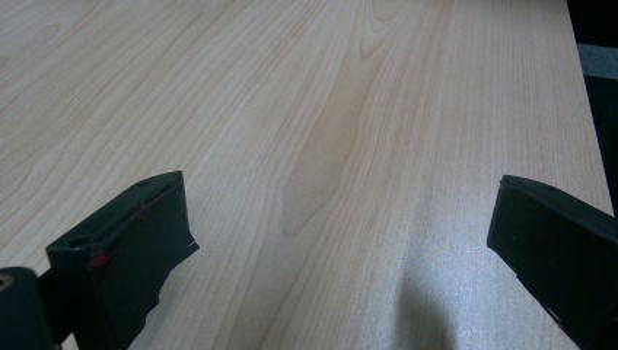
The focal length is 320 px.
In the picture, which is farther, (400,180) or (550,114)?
(550,114)

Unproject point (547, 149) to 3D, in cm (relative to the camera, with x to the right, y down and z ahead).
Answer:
(11.7, -1.3, 15.4)

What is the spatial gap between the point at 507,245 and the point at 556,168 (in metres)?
0.095

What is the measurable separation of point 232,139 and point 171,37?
0.111 metres

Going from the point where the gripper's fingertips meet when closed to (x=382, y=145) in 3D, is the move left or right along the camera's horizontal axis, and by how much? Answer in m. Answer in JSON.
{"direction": "right", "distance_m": 0.027}

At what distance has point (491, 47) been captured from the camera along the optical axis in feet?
0.671

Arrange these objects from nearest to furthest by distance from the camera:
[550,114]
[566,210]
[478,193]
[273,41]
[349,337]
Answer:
[566,210], [349,337], [478,193], [550,114], [273,41]

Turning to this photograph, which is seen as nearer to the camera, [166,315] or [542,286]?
[542,286]

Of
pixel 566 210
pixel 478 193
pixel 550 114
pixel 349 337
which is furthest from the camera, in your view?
pixel 550 114

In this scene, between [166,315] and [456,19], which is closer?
[166,315]

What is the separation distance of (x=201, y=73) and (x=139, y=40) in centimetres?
6.4

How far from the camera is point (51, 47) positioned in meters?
0.213

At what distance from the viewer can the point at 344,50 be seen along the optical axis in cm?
20.5

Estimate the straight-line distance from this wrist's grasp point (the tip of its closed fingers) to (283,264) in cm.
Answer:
3.5

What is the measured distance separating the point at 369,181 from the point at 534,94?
11.5 centimetres

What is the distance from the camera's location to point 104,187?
0.146 m

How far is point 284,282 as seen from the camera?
0.119 meters

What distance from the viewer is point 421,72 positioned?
191mm

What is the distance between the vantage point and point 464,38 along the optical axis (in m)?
0.211

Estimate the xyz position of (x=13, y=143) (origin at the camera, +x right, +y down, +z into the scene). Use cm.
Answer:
(-15.2, -1.6, 16.2)

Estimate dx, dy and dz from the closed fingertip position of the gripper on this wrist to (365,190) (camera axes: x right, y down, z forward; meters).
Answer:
(0.016, -0.001, 0.029)

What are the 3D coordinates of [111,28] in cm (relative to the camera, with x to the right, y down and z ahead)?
(-14.2, -10.6, 22.6)

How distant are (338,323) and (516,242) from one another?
2.47 inches

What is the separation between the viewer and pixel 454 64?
0.194 metres

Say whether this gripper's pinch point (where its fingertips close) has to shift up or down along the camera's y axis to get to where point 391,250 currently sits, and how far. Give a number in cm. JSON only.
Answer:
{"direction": "down", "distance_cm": 2.2}

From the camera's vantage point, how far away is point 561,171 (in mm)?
146

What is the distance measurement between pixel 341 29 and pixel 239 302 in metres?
0.187
